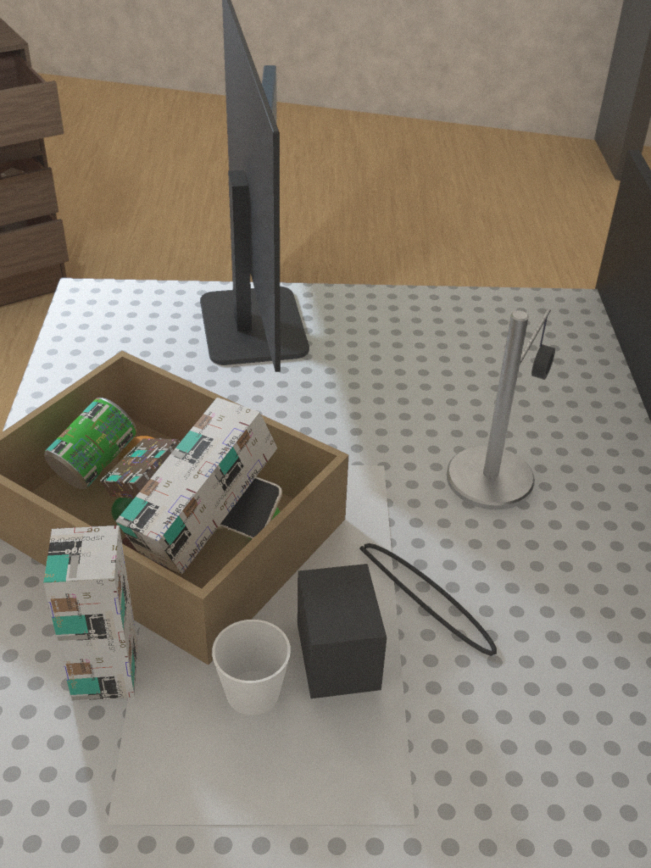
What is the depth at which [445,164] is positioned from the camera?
12.511 feet

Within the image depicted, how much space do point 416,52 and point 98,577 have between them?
11.371ft

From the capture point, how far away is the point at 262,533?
3.863 ft

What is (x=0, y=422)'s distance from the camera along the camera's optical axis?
8.400ft

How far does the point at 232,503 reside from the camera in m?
1.228

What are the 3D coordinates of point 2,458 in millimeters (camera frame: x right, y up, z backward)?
(-431, -32, -1310)

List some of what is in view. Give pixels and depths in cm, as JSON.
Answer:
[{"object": "monitor", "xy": [252, 225], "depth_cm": 153.9}]

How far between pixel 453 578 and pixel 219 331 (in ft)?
2.128

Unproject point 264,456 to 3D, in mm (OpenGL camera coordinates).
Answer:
(-78, -29, -1255)

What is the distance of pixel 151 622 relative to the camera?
120.1 centimetres

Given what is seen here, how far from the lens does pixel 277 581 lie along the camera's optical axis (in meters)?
1.252

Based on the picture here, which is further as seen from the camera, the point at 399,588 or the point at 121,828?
the point at 399,588

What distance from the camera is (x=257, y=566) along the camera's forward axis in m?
1.184

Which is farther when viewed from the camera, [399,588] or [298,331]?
[298,331]

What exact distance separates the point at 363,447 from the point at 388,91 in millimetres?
2995

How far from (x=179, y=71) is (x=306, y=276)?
1.642m

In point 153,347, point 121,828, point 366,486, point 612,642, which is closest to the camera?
point 121,828

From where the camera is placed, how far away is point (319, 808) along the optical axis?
1040 millimetres
